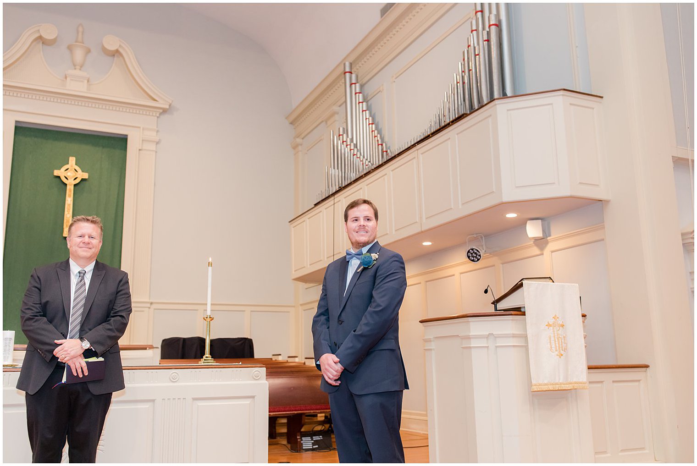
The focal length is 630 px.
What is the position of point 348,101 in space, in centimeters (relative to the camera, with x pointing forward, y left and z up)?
(892, 0, 186)

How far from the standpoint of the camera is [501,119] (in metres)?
5.42

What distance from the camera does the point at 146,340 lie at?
929 centimetres

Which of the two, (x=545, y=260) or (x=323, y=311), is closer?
(x=323, y=311)

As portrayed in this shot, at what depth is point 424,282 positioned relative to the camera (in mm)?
7840

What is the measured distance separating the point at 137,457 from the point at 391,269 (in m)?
1.92

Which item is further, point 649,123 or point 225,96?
point 225,96

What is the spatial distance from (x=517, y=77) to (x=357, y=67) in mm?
3318

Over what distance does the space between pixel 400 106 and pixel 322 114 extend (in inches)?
92.4

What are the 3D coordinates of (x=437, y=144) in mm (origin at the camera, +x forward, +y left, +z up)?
(6316, -884, 882)

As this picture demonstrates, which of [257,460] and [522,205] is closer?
[257,460]

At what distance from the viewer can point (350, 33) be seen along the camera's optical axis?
9266 mm

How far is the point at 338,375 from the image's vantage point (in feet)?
8.85

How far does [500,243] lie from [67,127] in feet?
22.1

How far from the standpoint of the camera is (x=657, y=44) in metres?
5.46

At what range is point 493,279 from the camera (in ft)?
21.7

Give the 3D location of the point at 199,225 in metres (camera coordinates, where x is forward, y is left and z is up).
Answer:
(10.11, 2.37, 0.12)

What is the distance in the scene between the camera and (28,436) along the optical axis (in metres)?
3.21

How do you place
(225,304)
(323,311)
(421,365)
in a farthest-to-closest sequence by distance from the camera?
(225,304) > (421,365) > (323,311)

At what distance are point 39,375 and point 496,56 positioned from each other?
4.69 metres

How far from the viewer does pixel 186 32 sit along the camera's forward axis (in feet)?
34.9

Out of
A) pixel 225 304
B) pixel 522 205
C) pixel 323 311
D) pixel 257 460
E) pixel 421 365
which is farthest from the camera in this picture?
pixel 225 304

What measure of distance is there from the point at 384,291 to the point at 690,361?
3249 mm
